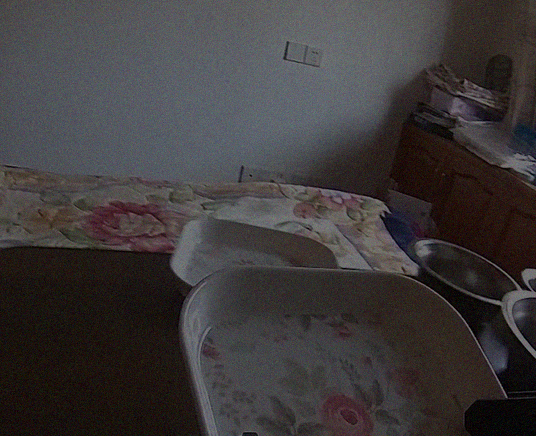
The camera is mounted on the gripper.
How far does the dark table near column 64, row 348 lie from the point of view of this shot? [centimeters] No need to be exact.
about 29 centimetres
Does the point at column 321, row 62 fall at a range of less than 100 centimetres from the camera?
no
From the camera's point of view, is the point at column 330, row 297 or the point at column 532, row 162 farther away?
the point at column 532, row 162
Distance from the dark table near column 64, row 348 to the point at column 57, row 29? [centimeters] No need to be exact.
about 183 centimetres
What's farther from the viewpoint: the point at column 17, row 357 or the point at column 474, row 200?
the point at column 474, row 200
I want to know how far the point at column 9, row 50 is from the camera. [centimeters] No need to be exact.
about 172 centimetres
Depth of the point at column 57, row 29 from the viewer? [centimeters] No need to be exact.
about 176 centimetres
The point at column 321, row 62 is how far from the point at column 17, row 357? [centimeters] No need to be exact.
about 205 centimetres
